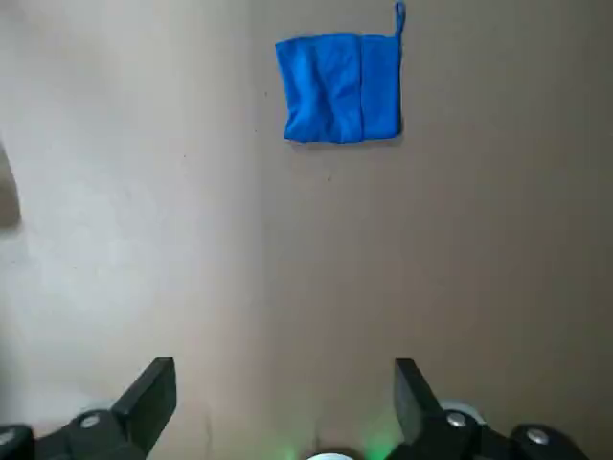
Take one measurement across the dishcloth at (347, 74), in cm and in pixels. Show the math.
Physical span ≈ 16.8 cm
Endpoints: (283, 81), (399, 69)
Span in the image = sqrt((399 - 283)^2 + (81 - 69)^2) = 117 px
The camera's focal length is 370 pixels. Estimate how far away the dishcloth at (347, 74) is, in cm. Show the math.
Depth = focal length * physical span / span in the image = 370 * 16.8 / 117 = 53.1 cm
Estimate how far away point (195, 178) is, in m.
0.578
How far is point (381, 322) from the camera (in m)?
0.629
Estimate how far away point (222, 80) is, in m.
0.543
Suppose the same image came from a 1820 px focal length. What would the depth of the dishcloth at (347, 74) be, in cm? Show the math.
Depth = focal length * physical span / span in the image = 1820 * 16.8 / 117 = 261.3 cm
